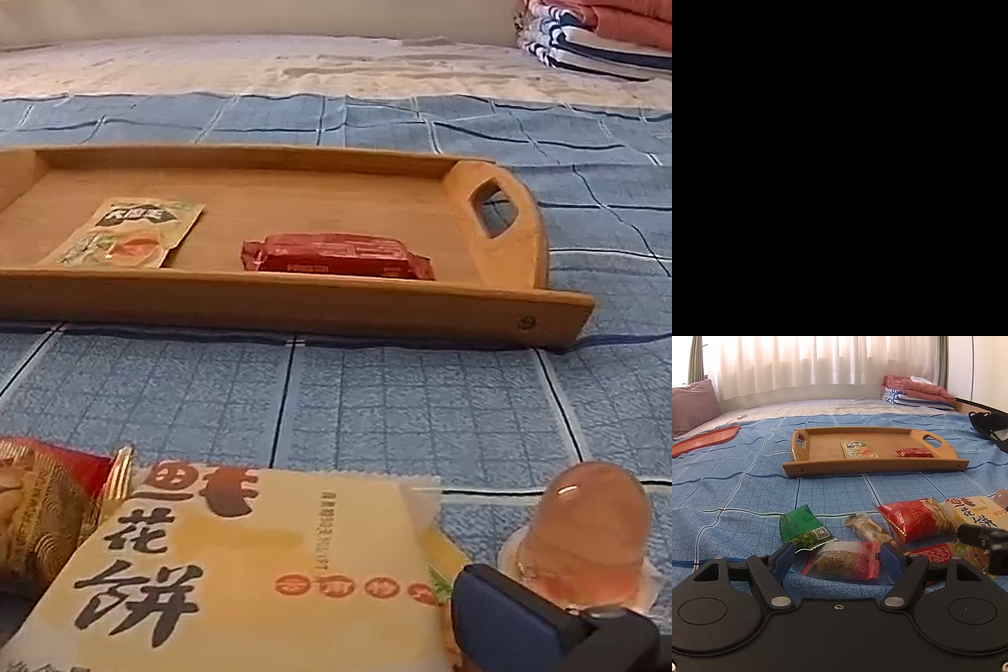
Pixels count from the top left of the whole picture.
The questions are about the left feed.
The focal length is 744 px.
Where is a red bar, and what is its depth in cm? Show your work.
Location: (334, 254)
Edge pixels: (241, 249), (429, 260)
Span in pixels = sqrt((429 - 241)^2 + (260 - 249)^2) = 188 px
Real span: about 9.4 cm
Distance from the camera = focal length * real span / span in pixels = 744 * 9.4 / 188 = 37.2 cm
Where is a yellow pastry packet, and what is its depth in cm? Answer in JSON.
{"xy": [230, 599], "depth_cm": 14.6}
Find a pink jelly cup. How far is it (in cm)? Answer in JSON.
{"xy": [587, 544], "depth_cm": 17.3}
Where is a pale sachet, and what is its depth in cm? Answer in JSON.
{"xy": [126, 234], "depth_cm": 39.1}
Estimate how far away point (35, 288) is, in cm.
32.7
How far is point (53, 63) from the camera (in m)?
1.284
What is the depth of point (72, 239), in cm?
39.8
